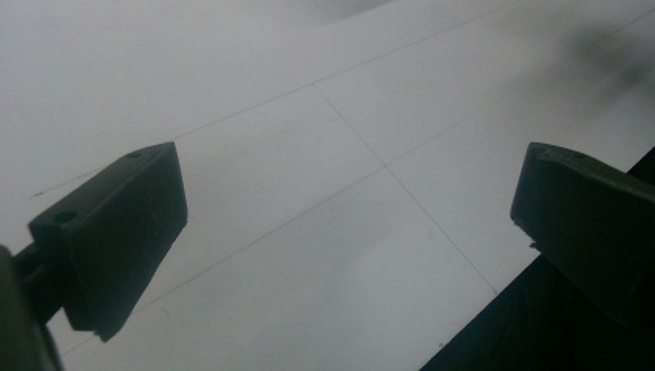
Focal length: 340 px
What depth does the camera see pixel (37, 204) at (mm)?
about 191 millimeters

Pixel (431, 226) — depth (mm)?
about 221 millimeters

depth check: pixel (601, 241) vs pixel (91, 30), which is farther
pixel (91, 30)

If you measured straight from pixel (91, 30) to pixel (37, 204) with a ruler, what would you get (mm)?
about 157 millimeters

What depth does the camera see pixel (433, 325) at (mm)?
about 189 millimeters

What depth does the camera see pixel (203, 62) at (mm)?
about 266 millimeters

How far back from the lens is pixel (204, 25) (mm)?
about 289 millimeters

